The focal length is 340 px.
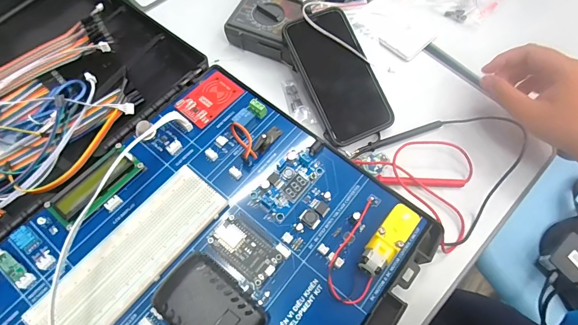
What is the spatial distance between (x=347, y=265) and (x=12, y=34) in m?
0.487

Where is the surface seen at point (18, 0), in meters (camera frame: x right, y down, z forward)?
(-0.338, -0.202, 0.420)

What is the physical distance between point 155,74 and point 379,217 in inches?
11.39

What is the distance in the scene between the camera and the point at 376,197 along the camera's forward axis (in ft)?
1.024

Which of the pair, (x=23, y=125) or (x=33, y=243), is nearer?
(x=33, y=243)

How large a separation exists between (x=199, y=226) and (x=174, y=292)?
5.9cm

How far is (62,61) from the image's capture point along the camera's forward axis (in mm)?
369

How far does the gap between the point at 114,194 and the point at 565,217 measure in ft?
2.489

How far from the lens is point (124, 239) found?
281mm

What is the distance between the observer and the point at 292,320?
26.8 cm

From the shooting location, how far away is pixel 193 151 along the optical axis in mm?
326

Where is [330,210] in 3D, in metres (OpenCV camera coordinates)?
(0.037, 0.044, 0.305)

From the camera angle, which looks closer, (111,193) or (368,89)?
(111,193)

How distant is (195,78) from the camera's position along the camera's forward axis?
359 mm

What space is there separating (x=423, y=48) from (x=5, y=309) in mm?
505

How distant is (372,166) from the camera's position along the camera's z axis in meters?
0.360

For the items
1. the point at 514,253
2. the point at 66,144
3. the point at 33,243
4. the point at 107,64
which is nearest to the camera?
the point at 33,243

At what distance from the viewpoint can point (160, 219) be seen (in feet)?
0.941

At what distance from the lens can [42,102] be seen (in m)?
0.353

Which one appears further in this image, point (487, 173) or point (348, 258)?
point (487, 173)

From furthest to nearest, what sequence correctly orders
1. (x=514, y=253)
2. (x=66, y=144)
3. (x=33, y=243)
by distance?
(x=514, y=253), (x=66, y=144), (x=33, y=243)

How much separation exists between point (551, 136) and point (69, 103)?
477mm

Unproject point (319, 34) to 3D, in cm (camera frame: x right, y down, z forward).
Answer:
(3.4, -14.2, 37.2)
